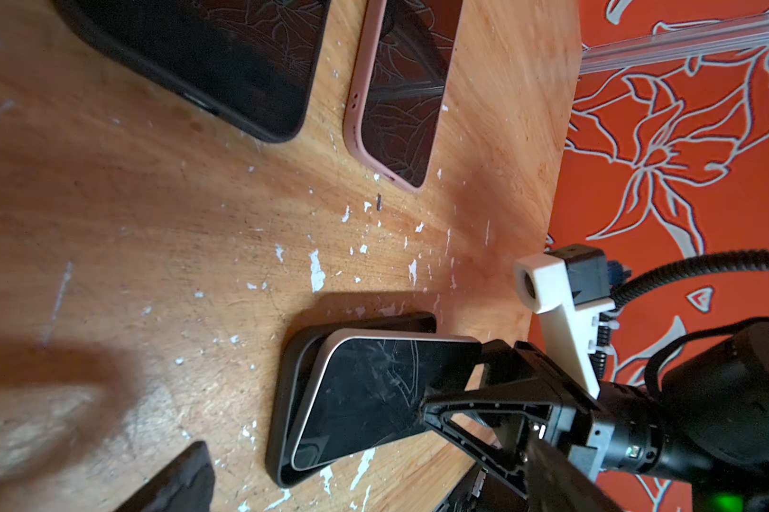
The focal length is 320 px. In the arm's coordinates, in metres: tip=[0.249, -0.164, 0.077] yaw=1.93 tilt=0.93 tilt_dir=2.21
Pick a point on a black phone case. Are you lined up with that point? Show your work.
Black phone case: at (299, 354)
Spot straight below the gripper: (238, 380)
Gap right in the picture ≈ 0.026 m
Gap up in the picture ≈ 0.002 m
Picture right, in the arm's axes = (cos(yaw), sin(yaw)) = (cos(1.93), sin(1.93)) = (-0.352, 0.936)
Picture up, in the arm's axes = (-sin(yaw), cos(yaw)) = (-0.936, -0.352)
Move = gap right · picture right + gap up · picture up = 0.026 · (-0.352, 0.936) + 0.002 · (-0.936, -0.352) = (-0.011, 0.024) m
Goal = tip + move = (0.249, -0.164) + (-0.011, 0.024) = (0.238, -0.140) m
Length of the move = √((-0.011)² + 0.024²) = 0.026 m
Lined up (within 0.02 m)? 0.026 ≥ 0.02, so no
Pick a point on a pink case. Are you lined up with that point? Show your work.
Pink case: at (372, 28)
Spot straight below the gripper: (238, 380)
Gap right in the picture ≈ 0.077 m
Gap up in the picture ≈ 0.141 m
Picture right, in the arm's axes = (cos(yaw), sin(yaw)) = (cos(1.93), sin(1.93)) = (-0.352, 0.936)
Picture up, in the arm's axes = (-sin(yaw), cos(yaw)) = (-0.936, -0.352)
Move = gap right · picture right + gap up · picture up = 0.077 · (-0.352, 0.936) + 0.141 · (-0.936, -0.352) = (-0.159, 0.022) m
Goal = tip + move = (0.249, -0.164) + (-0.159, 0.022) = (0.090, -0.142) m
Length of the move = √((-0.159)² + 0.022²) = 0.161 m
Lined up (within 0.02 m)? 0.161 ≥ 0.02, so no
